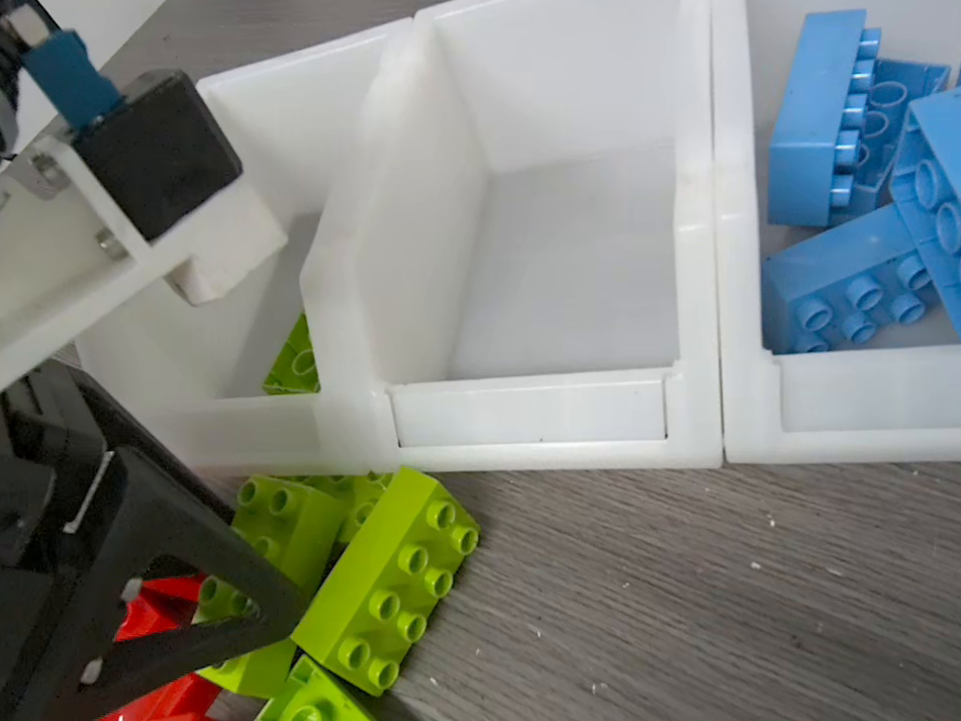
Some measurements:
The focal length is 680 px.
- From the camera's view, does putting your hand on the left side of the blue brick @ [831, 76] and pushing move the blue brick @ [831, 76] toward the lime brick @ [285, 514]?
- No.
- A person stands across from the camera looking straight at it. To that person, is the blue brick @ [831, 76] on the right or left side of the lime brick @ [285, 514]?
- Left.
